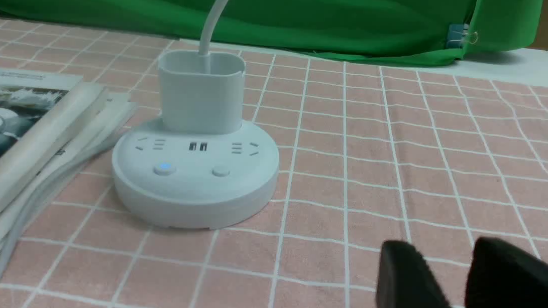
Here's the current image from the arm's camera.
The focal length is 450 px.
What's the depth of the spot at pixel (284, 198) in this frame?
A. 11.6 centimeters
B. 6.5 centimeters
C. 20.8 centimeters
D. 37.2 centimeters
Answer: D. 37.2 centimeters
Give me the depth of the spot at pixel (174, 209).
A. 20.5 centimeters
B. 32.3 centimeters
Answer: B. 32.3 centimeters
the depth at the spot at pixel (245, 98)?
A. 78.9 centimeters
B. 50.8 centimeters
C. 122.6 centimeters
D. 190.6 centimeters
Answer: B. 50.8 centimeters
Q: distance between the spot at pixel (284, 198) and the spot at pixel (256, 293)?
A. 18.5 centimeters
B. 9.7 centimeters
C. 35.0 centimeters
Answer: B. 9.7 centimeters
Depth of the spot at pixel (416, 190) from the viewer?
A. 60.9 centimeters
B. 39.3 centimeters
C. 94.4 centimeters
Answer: B. 39.3 centimeters
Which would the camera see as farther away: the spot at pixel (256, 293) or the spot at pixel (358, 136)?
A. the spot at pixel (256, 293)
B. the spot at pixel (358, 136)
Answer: B. the spot at pixel (358, 136)
